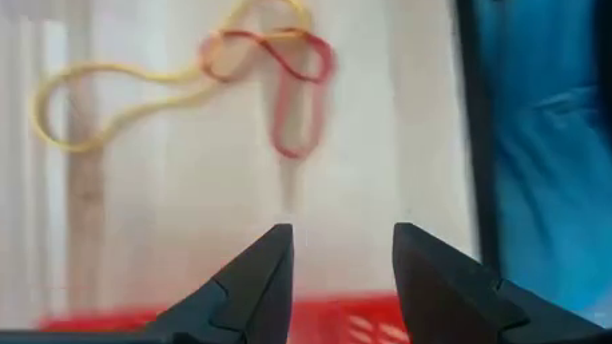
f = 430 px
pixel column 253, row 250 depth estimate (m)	0.087
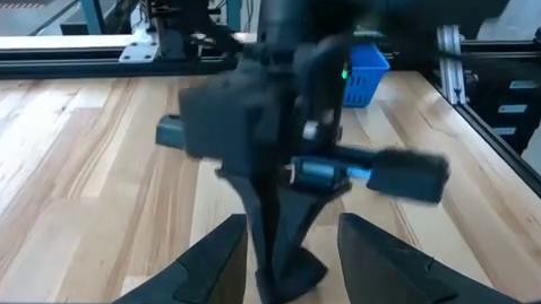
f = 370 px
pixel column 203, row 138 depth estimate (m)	0.169
